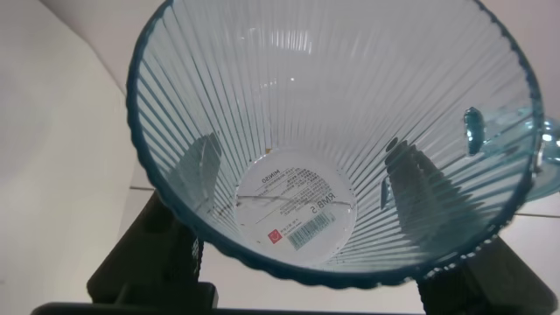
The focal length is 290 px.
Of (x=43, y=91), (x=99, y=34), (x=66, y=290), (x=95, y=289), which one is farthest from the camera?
(x=66, y=290)

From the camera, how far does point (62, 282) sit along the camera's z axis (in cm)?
38.3

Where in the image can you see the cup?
(332, 104)

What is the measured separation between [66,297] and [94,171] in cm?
18.2

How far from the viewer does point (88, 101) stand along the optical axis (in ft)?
1.33

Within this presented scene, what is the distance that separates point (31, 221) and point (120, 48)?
238mm

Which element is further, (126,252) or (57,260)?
(57,260)

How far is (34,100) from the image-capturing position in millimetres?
302

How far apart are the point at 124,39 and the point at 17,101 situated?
0.14 m

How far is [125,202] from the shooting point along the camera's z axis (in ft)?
1.85

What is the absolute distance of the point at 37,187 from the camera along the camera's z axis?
31.9 cm

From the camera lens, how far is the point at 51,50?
12.58 inches

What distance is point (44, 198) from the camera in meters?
0.33

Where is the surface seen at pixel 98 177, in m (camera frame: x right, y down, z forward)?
(-0.288, 0.026, 0.452)

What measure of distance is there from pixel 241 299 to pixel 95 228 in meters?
0.29

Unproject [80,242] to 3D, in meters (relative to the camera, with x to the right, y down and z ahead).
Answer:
(-0.295, 0.123, 0.421)

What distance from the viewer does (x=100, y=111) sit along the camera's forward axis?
1.439 feet

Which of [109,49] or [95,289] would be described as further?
[109,49]
